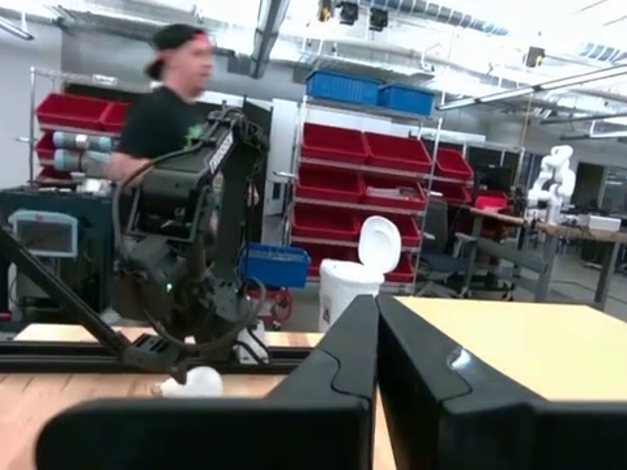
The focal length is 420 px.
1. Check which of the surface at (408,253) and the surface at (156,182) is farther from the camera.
surface at (408,253)
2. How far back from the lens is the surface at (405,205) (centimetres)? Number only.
334
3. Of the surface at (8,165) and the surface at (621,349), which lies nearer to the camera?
surface at (621,349)
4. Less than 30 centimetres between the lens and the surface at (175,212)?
No.
